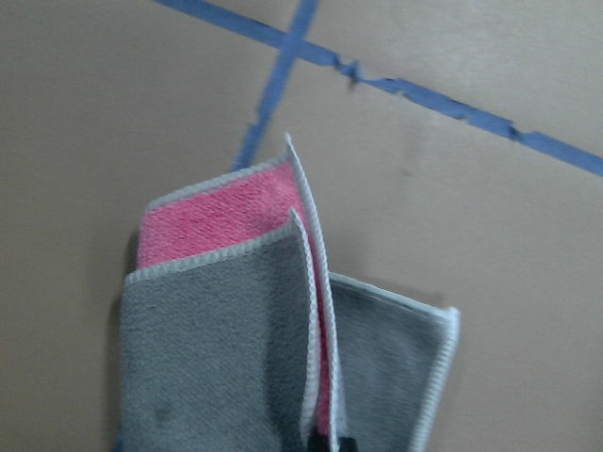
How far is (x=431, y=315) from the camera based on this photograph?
220mm

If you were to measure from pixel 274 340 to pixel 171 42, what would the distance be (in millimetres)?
158

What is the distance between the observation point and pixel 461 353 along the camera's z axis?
0.740 feet

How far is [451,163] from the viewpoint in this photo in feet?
0.769

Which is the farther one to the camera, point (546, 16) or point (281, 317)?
point (546, 16)

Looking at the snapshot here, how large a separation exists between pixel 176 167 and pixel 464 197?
151 millimetres

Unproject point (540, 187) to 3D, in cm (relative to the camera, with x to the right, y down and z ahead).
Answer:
(13.0, -2.2, 23.8)

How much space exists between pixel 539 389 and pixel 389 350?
86mm

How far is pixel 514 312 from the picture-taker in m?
0.231

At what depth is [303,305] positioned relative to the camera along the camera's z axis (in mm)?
189

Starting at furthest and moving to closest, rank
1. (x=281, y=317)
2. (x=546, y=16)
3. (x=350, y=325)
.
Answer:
1. (x=546, y=16)
2. (x=350, y=325)
3. (x=281, y=317)

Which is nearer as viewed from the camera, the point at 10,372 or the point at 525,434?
the point at 10,372

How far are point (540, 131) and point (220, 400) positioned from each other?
0.711 ft

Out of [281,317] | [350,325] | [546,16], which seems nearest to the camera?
[281,317]

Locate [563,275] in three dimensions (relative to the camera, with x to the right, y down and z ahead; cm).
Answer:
(14.1, 2.5, 23.5)

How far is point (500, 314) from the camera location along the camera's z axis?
23.0 cm

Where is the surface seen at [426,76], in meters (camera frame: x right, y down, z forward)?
(0.067, -0.082, 0.238)

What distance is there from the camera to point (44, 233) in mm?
210

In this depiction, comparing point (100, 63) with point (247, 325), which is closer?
point (247, 325)

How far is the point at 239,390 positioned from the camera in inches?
7.60

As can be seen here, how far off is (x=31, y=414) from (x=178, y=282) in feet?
0.304

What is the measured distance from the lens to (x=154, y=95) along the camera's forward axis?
22.2 centimetres

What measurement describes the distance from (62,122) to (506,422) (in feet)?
0.887
